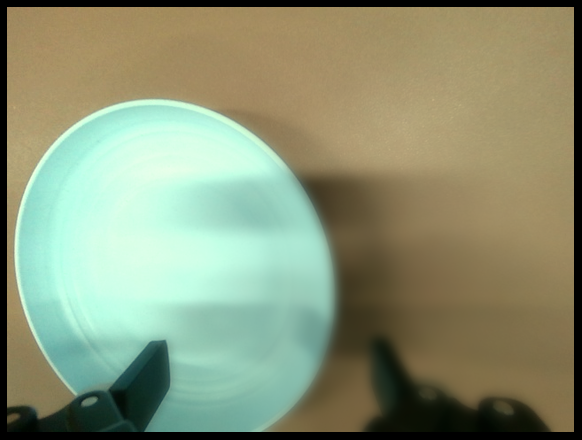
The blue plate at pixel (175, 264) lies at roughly 0.212 m from the camera.
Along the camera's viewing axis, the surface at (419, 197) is 0.185 m out.
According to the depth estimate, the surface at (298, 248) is 0.194 m from the camera.
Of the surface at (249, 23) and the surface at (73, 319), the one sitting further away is the surface at (73, 319).
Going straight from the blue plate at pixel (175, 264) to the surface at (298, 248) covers 0.078 m.
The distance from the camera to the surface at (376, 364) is 0.135 m.
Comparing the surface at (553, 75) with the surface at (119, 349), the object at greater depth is the surface at (119, 349).
